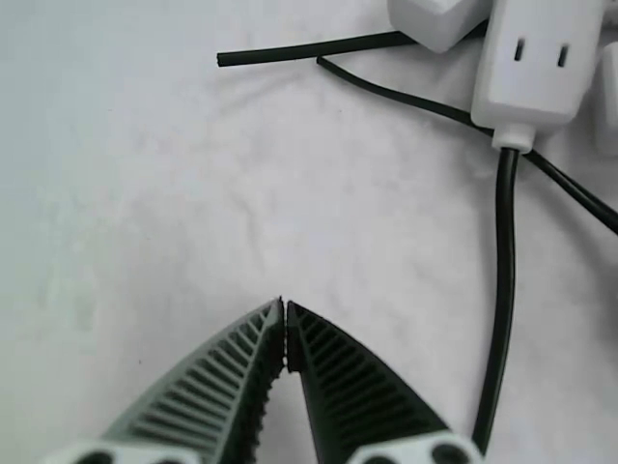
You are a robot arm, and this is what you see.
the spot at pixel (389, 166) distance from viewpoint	5.6 inches.
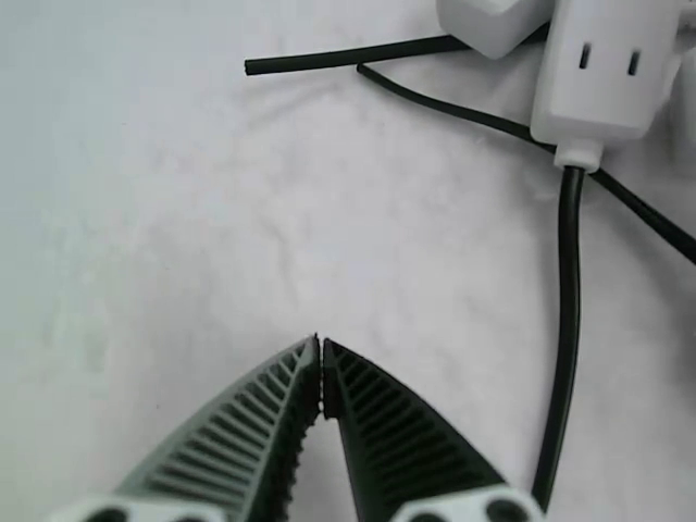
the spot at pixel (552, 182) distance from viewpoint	5.4 inches.
